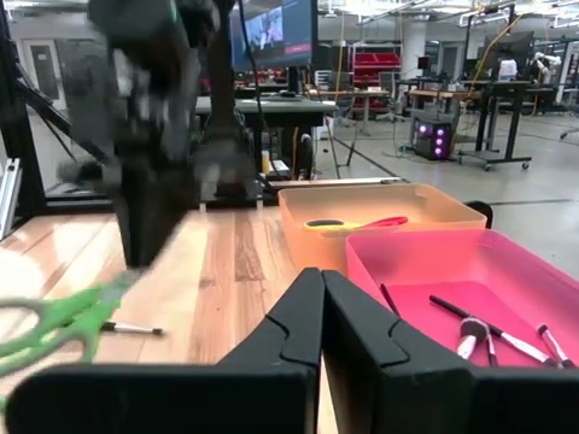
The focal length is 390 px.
**Need depth of the pink tray located at column 574, row 283 from the camera. In m, please. Number only.**
0.36

**Ranking the spot at column 385, row 74 and the spot at column 572, row 181 by distance from the camera, which comes out farther?**
spot at column 385, row 74

**Tell me how far into the scene the spot at column 461, row 92 sits, measured from the camera. In m, please. Number only.**
4.47

